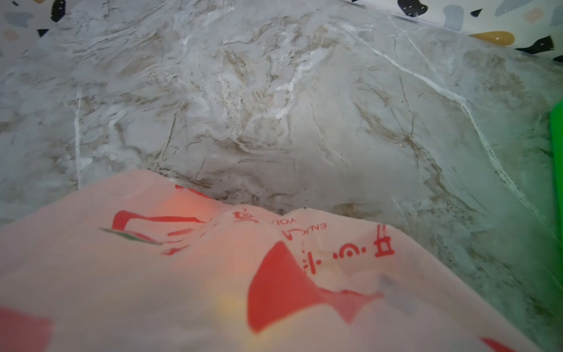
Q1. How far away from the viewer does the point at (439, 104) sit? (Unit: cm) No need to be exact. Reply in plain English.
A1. The z-distance from the camera to the point at (439, 104) is 27cm.

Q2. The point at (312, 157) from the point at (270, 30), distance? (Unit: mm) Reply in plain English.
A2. Taking depth into account, the point at (312, 157) and the point at (270, 30) are 225mm apart.

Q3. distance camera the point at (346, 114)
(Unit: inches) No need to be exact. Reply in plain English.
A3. Along the camera's viewing axis, the point at (346, 114) is 11in out.

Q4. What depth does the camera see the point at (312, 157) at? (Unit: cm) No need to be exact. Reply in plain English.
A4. From where the picture was taken, the point at (312, 157) is about 26cm away.

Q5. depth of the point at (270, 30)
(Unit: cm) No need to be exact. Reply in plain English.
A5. The point at (270, 30) appears at a camera distance of 33cm.

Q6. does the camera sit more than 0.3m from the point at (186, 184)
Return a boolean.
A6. false

